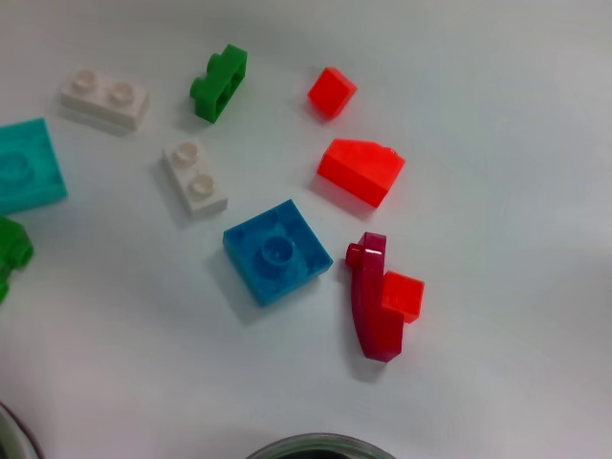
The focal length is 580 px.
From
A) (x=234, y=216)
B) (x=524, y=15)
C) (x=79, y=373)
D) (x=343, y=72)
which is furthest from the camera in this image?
(x=524, y=15)

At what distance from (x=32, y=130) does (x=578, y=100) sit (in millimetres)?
262

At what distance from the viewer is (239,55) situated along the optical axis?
0.841 ft

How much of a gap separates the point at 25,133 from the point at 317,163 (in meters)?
0.12

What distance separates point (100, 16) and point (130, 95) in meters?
0.06

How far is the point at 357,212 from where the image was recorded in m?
0.25

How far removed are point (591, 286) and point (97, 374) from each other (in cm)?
20.7

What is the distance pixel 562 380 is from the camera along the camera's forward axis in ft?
0.78

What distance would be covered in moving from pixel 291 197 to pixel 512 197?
0.10 meters

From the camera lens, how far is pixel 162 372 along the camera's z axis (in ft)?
0.68

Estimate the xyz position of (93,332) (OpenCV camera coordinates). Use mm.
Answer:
(-73, 35, 208)

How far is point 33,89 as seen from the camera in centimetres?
24.5

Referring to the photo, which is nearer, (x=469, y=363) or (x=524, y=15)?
(x=469, y=363)

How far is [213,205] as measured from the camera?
23.2cm

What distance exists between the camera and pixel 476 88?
29.6 centimetres

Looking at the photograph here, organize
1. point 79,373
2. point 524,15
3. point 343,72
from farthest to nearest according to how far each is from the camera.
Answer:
point 524,15 > point 343,72 > point 79,373

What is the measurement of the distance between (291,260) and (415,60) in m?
0.14

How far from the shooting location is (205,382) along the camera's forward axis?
0.21 m

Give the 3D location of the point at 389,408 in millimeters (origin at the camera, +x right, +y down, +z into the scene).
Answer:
(33, 65, 217)

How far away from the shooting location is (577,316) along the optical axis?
0.822 feet

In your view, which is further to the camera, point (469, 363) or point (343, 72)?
point (343, 72)

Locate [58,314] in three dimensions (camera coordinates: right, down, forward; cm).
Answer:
(-8.6, 2.9, 20.8)

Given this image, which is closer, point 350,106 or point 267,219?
point 267,219
